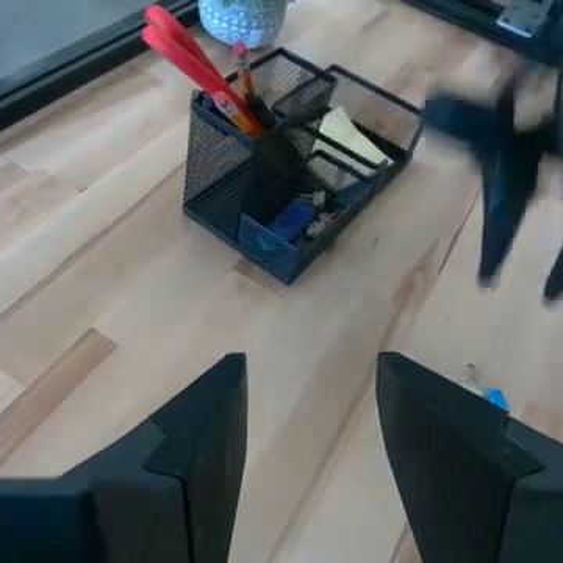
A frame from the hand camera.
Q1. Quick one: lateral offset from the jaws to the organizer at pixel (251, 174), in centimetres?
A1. Left 2.2 cm.

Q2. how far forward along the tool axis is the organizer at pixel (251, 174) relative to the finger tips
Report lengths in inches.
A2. 9.8 in.

